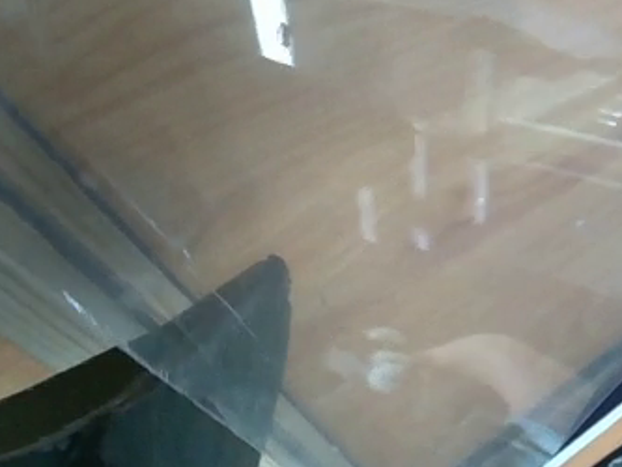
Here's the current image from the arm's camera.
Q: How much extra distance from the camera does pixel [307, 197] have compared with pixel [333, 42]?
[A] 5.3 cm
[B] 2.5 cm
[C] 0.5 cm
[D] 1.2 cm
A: B
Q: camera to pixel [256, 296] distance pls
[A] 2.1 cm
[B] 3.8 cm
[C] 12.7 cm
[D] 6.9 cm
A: C
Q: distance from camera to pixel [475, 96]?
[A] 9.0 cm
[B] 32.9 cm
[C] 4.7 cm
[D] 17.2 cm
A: D
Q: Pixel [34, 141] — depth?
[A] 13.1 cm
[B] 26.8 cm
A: A
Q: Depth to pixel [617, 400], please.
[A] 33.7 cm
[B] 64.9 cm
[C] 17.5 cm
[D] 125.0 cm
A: A
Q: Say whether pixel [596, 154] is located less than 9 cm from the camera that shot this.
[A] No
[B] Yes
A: A
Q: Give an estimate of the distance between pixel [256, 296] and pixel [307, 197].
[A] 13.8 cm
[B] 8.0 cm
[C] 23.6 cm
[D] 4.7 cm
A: D
